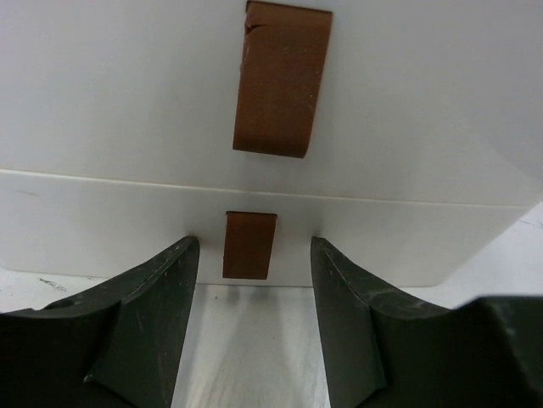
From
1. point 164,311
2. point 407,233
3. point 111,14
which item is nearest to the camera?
point 111,14

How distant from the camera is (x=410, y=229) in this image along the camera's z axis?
14.1 cm

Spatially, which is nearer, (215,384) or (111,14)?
(111,14)

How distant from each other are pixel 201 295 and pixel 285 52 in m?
0.128

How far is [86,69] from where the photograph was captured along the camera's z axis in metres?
0.087

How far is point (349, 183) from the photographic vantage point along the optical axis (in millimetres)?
117

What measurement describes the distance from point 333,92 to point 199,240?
0.276 ft

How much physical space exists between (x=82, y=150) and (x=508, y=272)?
246 millimetres

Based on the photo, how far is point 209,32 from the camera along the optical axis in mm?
81

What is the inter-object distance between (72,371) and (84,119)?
0.230ft

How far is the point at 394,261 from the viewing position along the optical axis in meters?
0.161

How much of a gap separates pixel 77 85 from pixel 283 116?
0.057 meters

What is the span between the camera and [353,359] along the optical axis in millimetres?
77

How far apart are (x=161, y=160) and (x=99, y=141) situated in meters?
0.019

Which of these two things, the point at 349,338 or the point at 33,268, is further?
the point at 33,268

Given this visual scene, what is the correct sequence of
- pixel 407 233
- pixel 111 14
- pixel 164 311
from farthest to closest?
1. pixel 407 233
2. pixel 164 311
3. pixel 111 14

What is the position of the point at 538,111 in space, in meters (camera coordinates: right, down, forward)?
(0.083, -0.029, 0.100)

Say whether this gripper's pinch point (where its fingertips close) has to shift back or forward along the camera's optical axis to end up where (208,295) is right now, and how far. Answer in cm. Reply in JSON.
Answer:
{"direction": "forward", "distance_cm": 2.3}

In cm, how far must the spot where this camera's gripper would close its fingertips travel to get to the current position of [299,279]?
3.8

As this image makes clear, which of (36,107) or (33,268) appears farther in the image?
(33,268)

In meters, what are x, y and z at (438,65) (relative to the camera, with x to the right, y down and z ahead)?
(0.047, -0.038, 0.089)

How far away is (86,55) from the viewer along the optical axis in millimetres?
84

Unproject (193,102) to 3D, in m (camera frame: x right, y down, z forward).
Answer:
(-0.020, -0.030, 0.094)

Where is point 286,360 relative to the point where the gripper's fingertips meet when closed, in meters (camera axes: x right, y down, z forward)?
(0.015, 0.056, 0.008)

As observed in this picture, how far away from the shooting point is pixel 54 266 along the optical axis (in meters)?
0.159

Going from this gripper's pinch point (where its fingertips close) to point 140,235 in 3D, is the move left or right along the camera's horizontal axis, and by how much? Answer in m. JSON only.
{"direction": "left", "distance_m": 0.046}

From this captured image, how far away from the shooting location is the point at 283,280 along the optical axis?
0.172 metres
